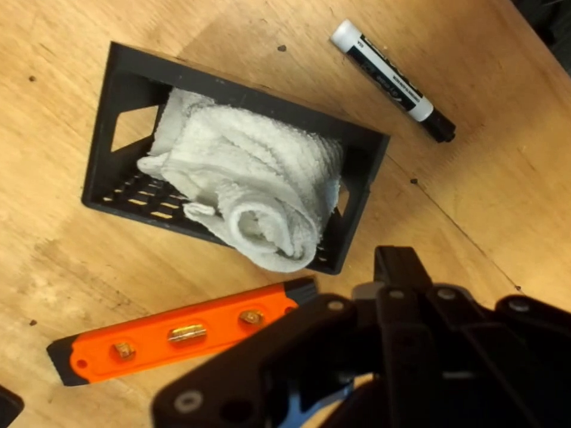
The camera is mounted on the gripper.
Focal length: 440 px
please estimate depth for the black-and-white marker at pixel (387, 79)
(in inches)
12.5 in
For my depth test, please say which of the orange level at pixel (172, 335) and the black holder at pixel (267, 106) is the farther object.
The orange level
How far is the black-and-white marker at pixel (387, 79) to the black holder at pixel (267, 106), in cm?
14.4 cm
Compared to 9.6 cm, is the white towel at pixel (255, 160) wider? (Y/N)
N
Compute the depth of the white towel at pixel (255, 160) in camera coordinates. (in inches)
8.3 in
